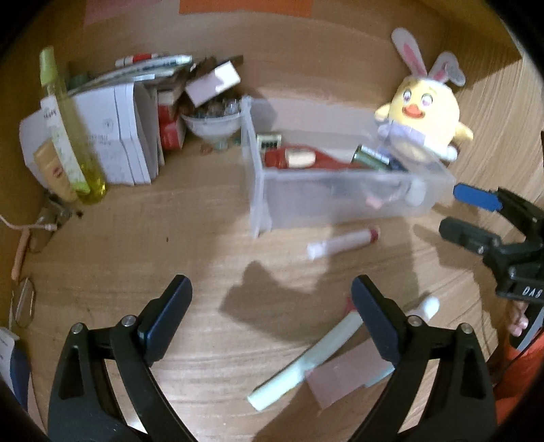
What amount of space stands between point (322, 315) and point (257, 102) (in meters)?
0.25

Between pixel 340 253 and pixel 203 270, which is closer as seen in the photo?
pixel 203 270

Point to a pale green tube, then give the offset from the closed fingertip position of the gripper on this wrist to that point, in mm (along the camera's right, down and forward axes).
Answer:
(306,360), offset (24, 64, -9)

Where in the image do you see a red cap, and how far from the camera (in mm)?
(374, 234), 198 mm

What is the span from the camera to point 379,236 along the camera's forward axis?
215 millimetres

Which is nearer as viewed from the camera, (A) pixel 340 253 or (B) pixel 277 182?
(B) pixel 277 182

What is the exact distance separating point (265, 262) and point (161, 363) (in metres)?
0.13

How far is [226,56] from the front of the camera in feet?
0.83

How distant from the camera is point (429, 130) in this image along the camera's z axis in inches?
10.12

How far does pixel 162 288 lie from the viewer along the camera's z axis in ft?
0.51

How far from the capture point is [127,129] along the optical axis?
16.7cm

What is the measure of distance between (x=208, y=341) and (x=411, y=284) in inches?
7.92

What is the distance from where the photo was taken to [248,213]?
0.22 meters

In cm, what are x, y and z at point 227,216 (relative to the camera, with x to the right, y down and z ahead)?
(-4.6, -0.4, 21.2)

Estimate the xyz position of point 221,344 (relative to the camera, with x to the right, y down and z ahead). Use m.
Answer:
(-0.038, 0.094, 0.135)

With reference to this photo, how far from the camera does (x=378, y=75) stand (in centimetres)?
30.8

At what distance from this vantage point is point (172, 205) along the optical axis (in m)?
0.21

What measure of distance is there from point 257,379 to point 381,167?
0.858ft

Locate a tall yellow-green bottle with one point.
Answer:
[68, 136]

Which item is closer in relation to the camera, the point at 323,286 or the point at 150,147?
the point at 323,286
